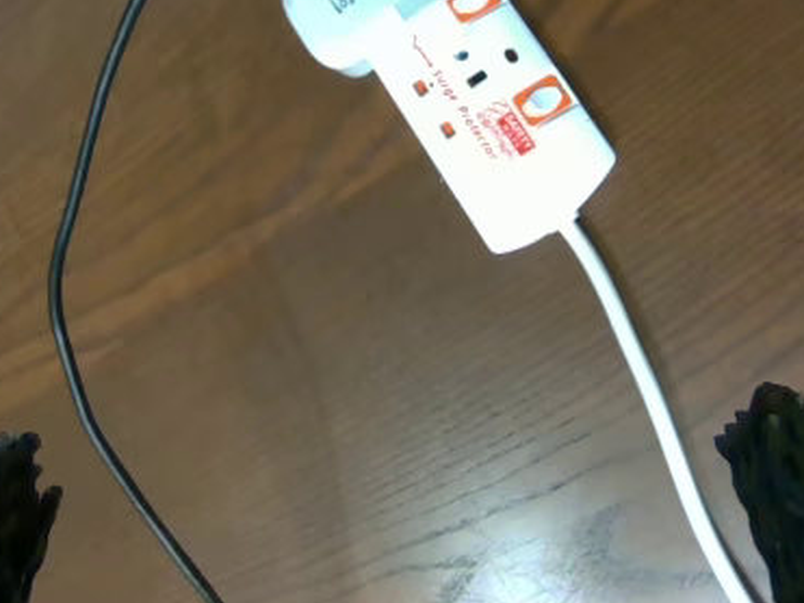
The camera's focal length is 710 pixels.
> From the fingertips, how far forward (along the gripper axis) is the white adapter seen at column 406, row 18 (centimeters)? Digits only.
22.2
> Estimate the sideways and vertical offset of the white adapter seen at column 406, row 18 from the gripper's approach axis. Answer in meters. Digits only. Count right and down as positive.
[0.017, -0.025]
